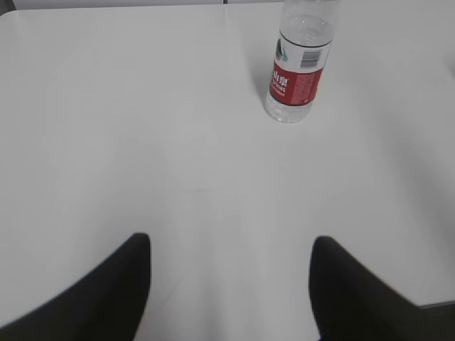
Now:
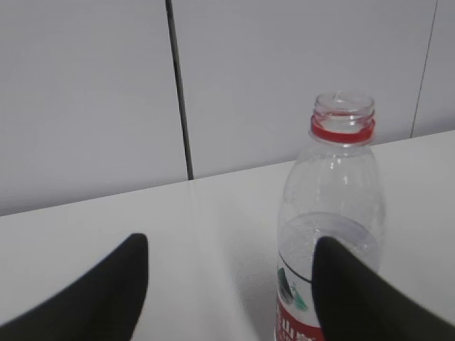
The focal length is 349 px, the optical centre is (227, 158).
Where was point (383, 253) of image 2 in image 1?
[351, 66]
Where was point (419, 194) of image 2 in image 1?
[396, 35]
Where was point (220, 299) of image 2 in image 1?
[239, 76]
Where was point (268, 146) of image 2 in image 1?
out of view
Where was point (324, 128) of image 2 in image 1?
out of view
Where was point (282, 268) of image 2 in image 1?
[279, 39]
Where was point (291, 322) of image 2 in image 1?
[278, 70]
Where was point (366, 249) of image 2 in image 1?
[324, 29]
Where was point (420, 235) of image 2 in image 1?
[381, 60]
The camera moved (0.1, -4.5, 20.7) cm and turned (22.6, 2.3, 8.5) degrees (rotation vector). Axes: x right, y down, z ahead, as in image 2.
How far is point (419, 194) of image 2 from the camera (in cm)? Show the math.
Match in image 1: (396, 35)
Lens distortion: small
Corrected for the turn = (396, 35) rotated by (-22.6, -2.3, -8.5) degrees = (360, 157)
Shift in x = 360 - 419 = -59 px
Pixels from centre = 360 - 227 = 133 px
Depth = (focal length * move right - pixels from centre * move ahead) / shift = (349 * 0.1 - 133 * 20.7) / (-59) = (34.9 - 2753.1) / (-59) = -2718.2 / (-59) = 46.1 cm
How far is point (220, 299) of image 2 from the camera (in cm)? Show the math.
Match in image 1: (239, 76)
Lens distortion: small
Corrected for the turn = (239, 76) rotated by (-22.6, -2.3, -8.5) degrees = (223, 215)
Shift in y = 215 - 299 = -84 px
Pixels from centre = 215 - 158 = 57 px
Depth = (focal length * move down - pixels from centre * move ahead) / shift = (349 * (-4.5) - 57 * 20.7) / (-84) = (-1570.5 - 1179.9) / (-84) = -2750.4 / (-84) = 32.7 cm
